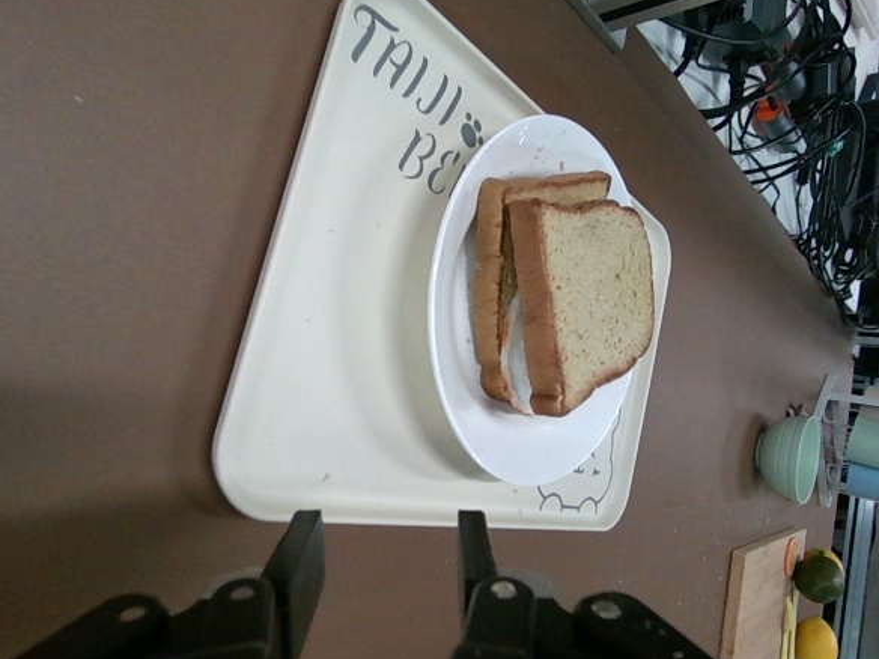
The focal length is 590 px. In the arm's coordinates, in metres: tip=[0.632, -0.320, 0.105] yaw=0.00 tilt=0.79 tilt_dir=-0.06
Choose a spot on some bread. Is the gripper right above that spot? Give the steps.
Bread: pixel (583, 256)
Going straight down, the gripper lands at: (218, 453)
Error right in the picture: about 0.204 m
Error up in the picture: about 0.075 m
Picture right, in the arm's axes = (cos(yaw), sin(yaw)) = (cos(0.00), sin(0.00)) = (1.000, 0.000)
Picture up, in the arm's axes = (-sin(yaw), cos(yaw)) = (0.000, 1.000)
Move = error right * picture right + error up * picture up = 0.204 * (1.000, 0.000) + 0.075 * (0.000, 1.000) = (0.204, 0.075) m
New position = tip + move = (0.632, -0.320) + (0.204, 0.075) = (0.836, -0.245) m
Distance to move = sqrt(0.204^2 + 0.075^2) = 0.217 m
Lined up (within 0.02 m)? 0.217 >= 0.02, so no
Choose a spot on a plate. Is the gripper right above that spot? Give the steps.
Plate: pixel (523, 450)
Going straight down, the gripper lands at: (218, 453)
Error right in the picture: about 0.190 m
Error up in the picture: about -0.046 m
Picture right, in the arm's axes = (cos(yaw), sin(yaw)) = (cos(0.00), sin(0.00)) = (1.000, 0.000)
Picture up, in the arm's axes = (-sin(yaw), cos(yaw)) = (0.000, 1.000)
Move = error right * picture right + error up * picture up = 0.190 * (1.000, 0.000) + (-0.046) * (0.000, 1.000) = (0.190, -0.046) m
New position = tip + move = (0.632, -0.320) + (0.190, -0.046) = (0.822, -0.366) m
Distance to move = sqrt(0.190^2 + (-0.046)^2) = 0.195 m
Lined up (within 0.02 m)? 0.195 >= 0.02, so no
